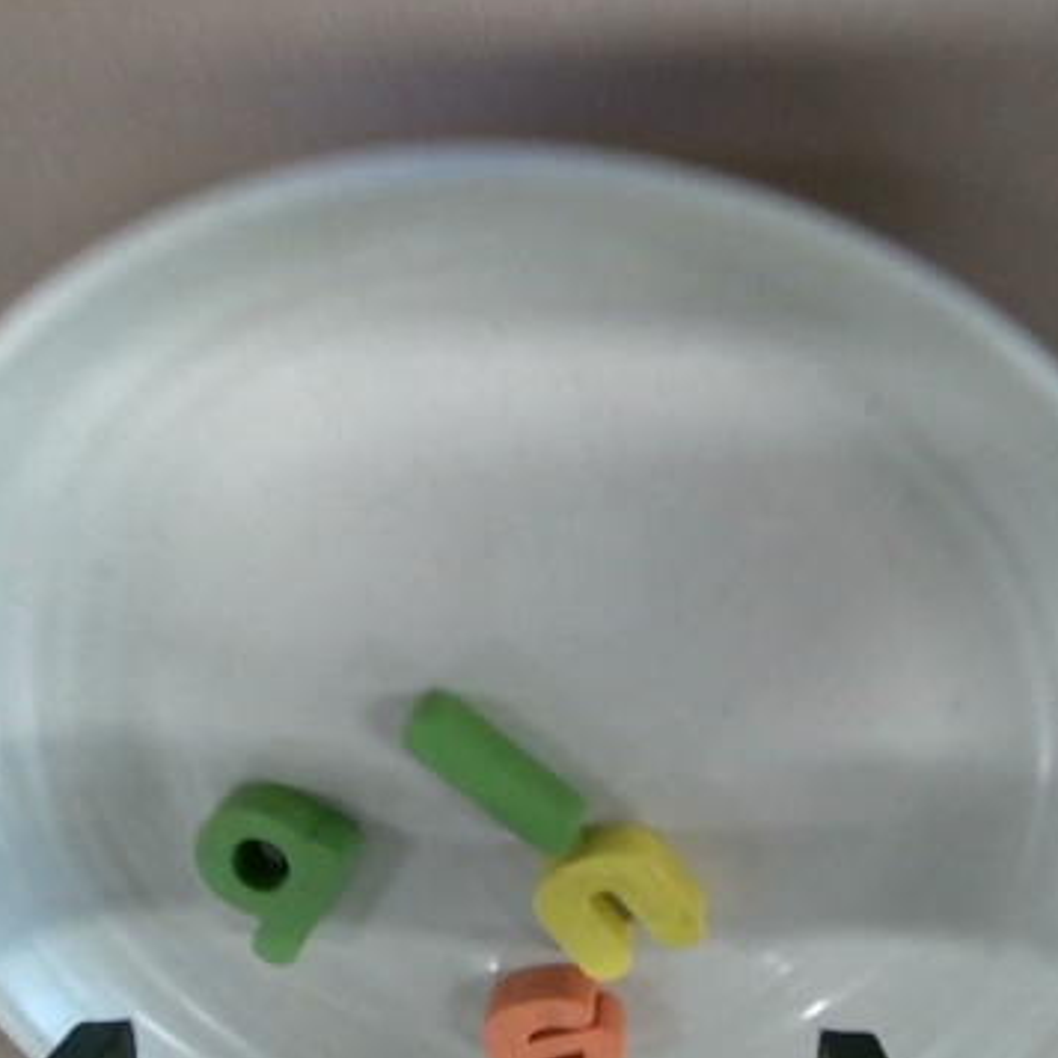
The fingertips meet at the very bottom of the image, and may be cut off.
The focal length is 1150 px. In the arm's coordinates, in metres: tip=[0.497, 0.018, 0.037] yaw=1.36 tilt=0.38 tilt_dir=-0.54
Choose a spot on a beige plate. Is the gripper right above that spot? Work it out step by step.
Beige plate: pixel (794, 420)
Going straight down, the gripper lands at: (525, 885)
Offset right in the picture ≈ 0.038 m
Offset up in the picture ≈ 0.084 m
Picture right, in the arm's axes = (cos(yaw), sin(yaw)) = (cos(1.36), sin(1.36)) = (0.209, 0.978)
Picture up, in the arm's axes = (-sin(yaw), cos(yaw)) = (-0.978, 0.209)
Move = offset right · picture right + offset up · picture up = 0.038 · (0.209, 0.978) + 0.084 · (-0.978, 0.209) = (-0.074, 0.055) m
Target = tip + move = (0.497, 0.018) + (-0.074, 0.055) = (0.423, 0.073) m
Length of the move = √((-0.074)² + 0.055²) = 0.092 m
Lined up (within 0.02 m)? 0.092 ≥ 0.02, so no
